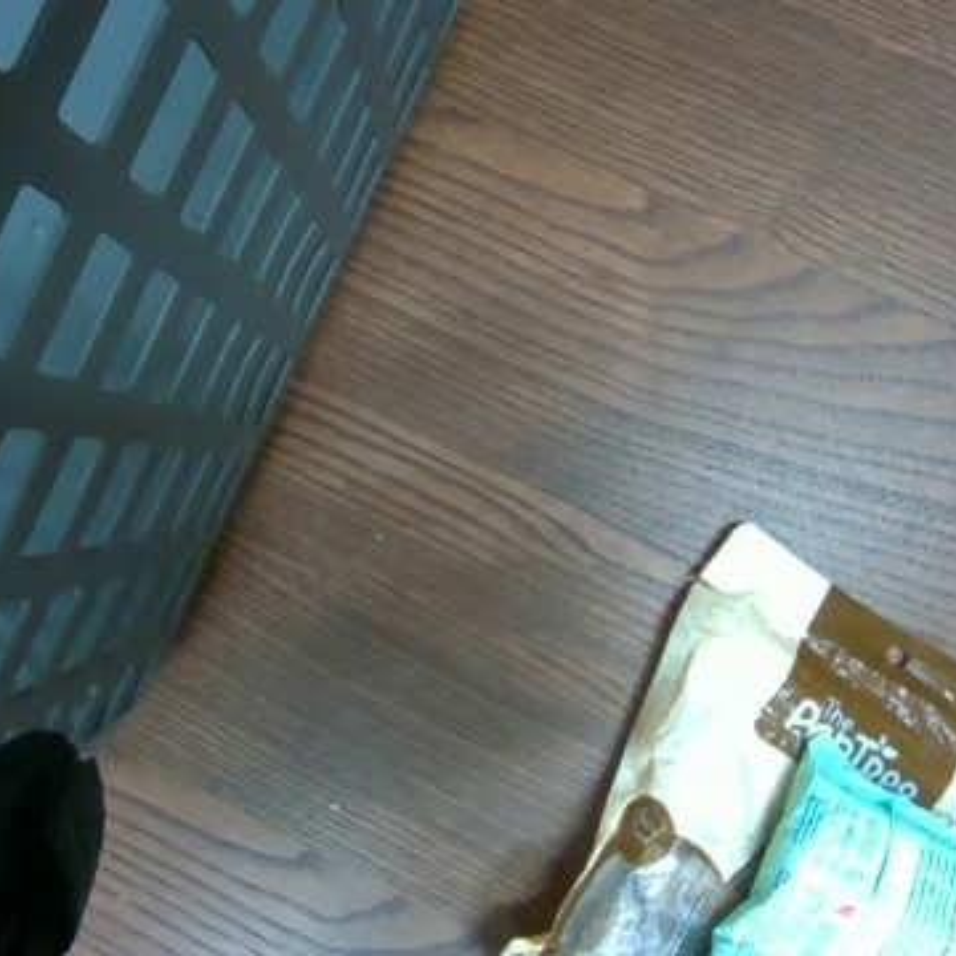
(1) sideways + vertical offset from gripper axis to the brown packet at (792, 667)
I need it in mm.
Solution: 105 millimetres to the right, 125 millimetres down
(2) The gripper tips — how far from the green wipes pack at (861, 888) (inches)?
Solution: 9.4 inches
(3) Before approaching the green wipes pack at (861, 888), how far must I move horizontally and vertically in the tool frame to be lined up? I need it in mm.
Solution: 117 millimetres to the right, 169 millimetres down
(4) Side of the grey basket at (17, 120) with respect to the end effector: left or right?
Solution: Left
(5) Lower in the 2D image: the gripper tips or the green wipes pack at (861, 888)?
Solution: The green wipes pack at (861, 888)
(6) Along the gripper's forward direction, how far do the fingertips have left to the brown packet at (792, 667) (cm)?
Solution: 17.8 centimetres
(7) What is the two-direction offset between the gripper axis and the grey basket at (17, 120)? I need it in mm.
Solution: 61 millimetres to the left, 65 millimetres up
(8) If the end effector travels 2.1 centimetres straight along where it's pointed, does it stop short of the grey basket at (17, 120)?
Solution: Yes
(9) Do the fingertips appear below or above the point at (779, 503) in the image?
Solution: Below
